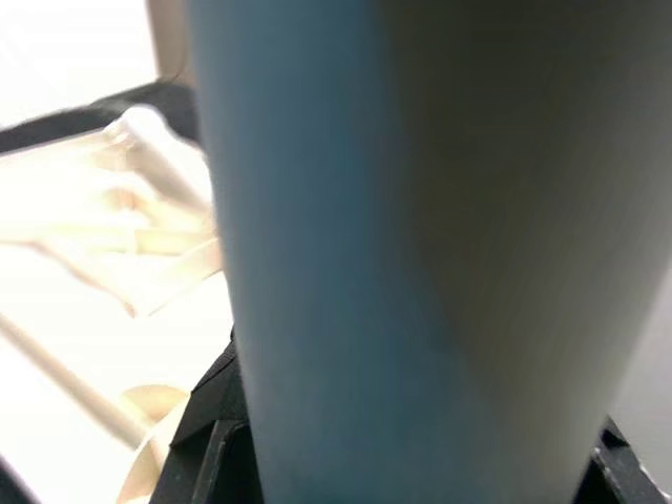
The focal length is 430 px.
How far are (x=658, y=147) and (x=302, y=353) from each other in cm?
5.3

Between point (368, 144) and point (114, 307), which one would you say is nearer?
point (368, 144)

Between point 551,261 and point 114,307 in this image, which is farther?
point 114,307

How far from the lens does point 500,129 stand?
49mm

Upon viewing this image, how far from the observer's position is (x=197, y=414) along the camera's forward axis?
0.231ft

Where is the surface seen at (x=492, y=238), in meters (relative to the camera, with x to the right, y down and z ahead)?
(0.020, -0.001, 0.052)

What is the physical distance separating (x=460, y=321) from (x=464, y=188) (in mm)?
18

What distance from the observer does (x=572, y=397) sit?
6.2 centimetres

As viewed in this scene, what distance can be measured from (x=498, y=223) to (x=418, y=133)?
0.048 feet

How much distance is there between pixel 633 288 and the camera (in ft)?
0.19

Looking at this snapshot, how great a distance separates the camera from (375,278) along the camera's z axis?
0.06 metres

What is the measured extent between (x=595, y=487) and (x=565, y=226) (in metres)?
0.04

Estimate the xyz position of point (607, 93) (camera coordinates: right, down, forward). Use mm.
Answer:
(32, -18, 49)

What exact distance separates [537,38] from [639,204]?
25 mm

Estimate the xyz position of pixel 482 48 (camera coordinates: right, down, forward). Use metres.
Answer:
(0.017, -0.022, 0.047)

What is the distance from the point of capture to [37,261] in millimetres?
401

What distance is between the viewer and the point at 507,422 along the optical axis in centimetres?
6.3

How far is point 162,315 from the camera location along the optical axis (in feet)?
1.17

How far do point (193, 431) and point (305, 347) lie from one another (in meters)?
0.03

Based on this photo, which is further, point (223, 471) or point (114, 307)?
point (114, 307)

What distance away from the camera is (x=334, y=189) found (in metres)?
0.05
